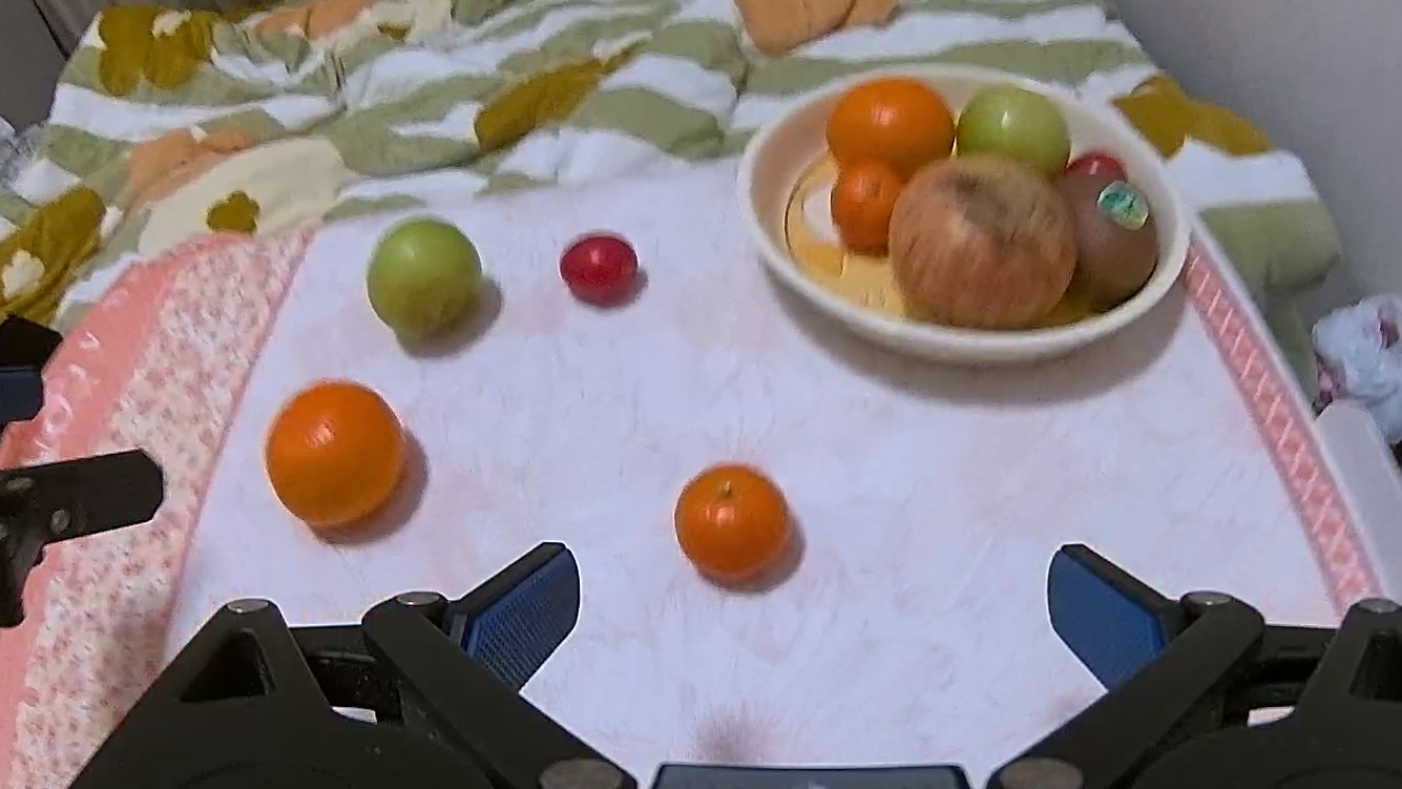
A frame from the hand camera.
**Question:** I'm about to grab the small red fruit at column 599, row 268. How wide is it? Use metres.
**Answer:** About 0.034 metres.

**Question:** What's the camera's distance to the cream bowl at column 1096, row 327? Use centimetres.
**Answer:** 27.8 centimetres, roughly.

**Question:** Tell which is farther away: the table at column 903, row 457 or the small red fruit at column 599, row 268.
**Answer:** The small red fruit is further away.

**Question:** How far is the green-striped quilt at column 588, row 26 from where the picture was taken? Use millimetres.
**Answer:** Close to 890 millimetres.

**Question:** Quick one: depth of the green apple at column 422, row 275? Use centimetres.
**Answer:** Roughly 30.2 centimetres.

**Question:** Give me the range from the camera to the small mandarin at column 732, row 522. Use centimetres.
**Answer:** The small mandarin at column 732, row 522 sits about 23.9 centimetres away.

